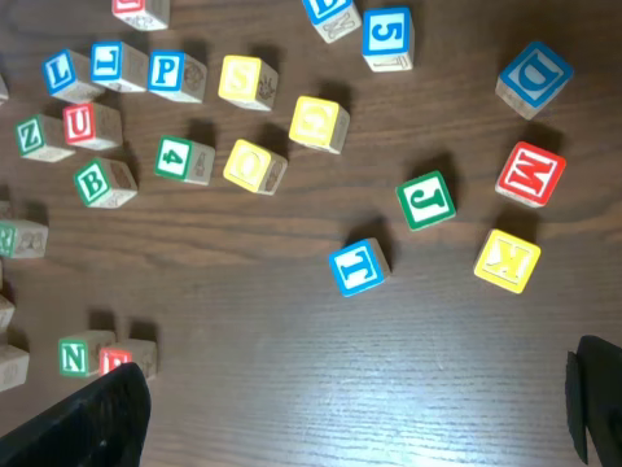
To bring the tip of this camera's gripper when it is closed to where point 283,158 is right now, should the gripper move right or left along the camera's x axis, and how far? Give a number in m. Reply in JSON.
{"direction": "left", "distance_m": 0.028}

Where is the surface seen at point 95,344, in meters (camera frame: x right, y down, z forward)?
(-0.178, 0.092, 0.362)

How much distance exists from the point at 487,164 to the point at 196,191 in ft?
0.741

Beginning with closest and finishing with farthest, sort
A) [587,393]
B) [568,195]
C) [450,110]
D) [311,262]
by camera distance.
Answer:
[587,393]
[568,195]
[450,110]
[311,262]

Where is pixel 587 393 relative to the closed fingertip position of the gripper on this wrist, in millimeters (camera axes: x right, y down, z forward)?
(50, -1, -11)

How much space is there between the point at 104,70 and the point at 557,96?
0.336m

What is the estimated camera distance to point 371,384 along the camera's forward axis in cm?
30.2

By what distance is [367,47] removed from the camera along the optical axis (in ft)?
0.885

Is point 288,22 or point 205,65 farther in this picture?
point 205,65

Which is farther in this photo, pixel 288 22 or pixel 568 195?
pixel 288 22

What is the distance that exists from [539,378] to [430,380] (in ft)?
0.233

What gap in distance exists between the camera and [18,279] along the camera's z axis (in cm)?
42.0

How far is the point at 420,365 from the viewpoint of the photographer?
29.0 cm

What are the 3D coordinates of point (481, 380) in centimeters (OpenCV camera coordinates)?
(11.6, 10.0, 27.6)

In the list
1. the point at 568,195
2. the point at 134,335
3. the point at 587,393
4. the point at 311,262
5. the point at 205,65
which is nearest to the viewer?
the point at 587,393

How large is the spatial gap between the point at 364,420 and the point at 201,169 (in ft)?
0.739

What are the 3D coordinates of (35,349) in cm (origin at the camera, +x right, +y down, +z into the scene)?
(-25.7, 10.9, 41.5)

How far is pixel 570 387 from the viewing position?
9.1 centimetres

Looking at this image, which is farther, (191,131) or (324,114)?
(191,131)

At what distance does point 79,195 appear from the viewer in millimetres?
393

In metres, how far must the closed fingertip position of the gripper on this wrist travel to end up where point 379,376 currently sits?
0.221

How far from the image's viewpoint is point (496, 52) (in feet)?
0.886

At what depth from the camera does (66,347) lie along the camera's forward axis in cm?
36.1

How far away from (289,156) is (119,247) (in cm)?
17.5

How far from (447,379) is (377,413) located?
0.057 m

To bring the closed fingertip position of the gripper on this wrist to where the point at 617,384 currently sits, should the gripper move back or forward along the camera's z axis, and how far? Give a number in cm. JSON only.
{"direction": "back", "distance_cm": 2.1}

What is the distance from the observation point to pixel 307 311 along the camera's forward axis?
319 millimetres
